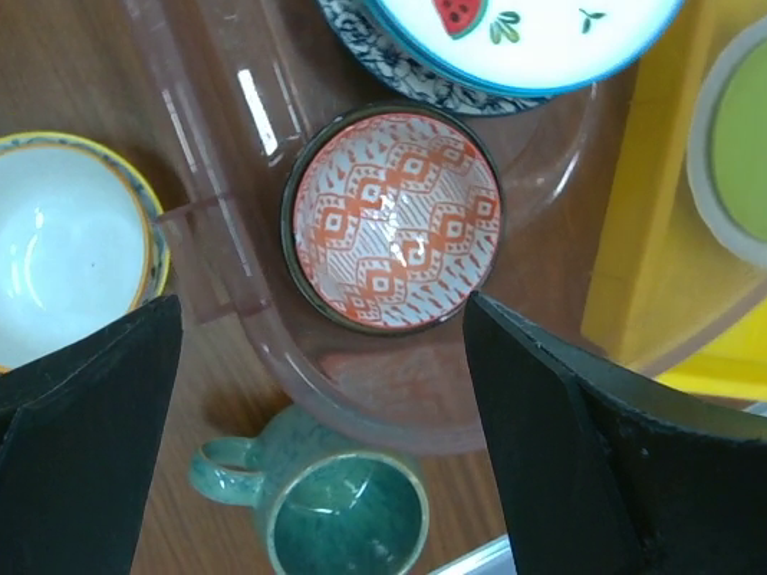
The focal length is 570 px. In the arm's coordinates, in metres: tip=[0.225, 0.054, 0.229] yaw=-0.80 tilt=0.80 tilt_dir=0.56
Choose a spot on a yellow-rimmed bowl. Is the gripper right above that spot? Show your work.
Yellow-rimmed bowl: at (42, 245)
Going straight down, the gripper lands at: (252, 233)
Error right in the image ~ -0.113 m
Error up in the image ~ 0.000 m
Image right, in the arm's axes = (cos(yaw), sin(yaw)) = (cos(-0.80), sin(-0.80)) = (0.697, -0.717)
Image up, in the arm's axes = (-sin(yaw), cos(yaw)) = (0.717, 0.697)
Move = error right * image right + error up * image up = -0.113 * (0.697, -0.717) + 0.000 * (0.717, 0.697) = (-0.079, 0.081) m
Goal = tip + move = (0.225, 0.054) + (-0.079, 0.081) = (0.146, 0.135) m
Distance to move = sqrt((-0.079)**2 + 0.081**2) = 0.113 m
Lined up (within 0.02 m)? 0.113 >= 0.02, so no
